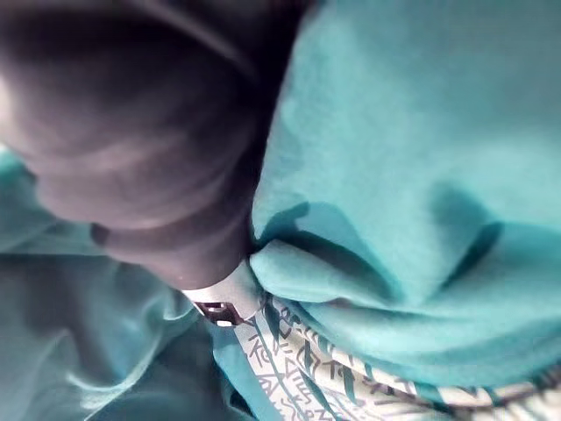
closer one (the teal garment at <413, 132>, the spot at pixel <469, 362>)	The teal garment at <413, 132>
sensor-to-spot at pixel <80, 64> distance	4.0 centimeters
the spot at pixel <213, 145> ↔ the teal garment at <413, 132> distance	3.8 centimeters
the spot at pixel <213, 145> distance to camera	5.6 centimeters
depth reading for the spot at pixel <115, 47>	4.0 centimeters
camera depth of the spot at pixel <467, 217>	5.0 centimeters
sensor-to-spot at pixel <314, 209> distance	6.6 centimeters
